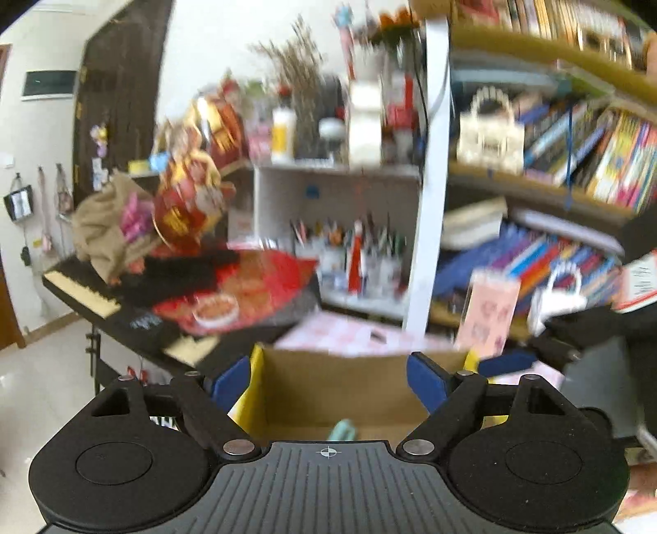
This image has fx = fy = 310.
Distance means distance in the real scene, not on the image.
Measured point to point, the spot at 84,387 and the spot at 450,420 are 183 cm apart.
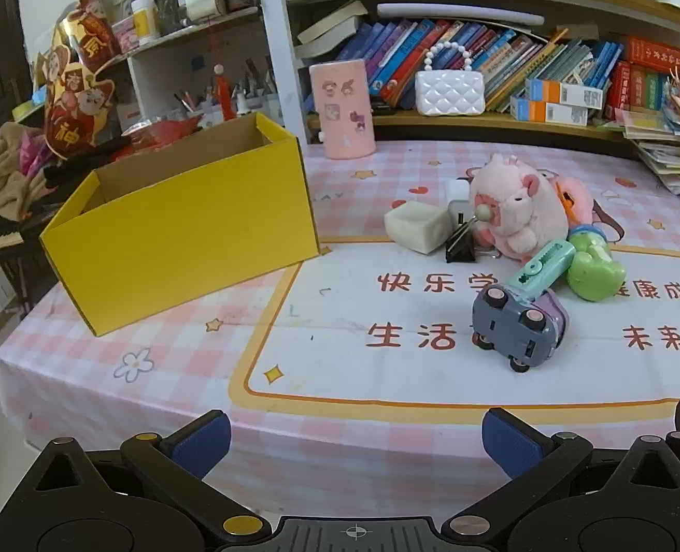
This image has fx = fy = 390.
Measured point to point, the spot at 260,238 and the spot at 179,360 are 12 cm apart.
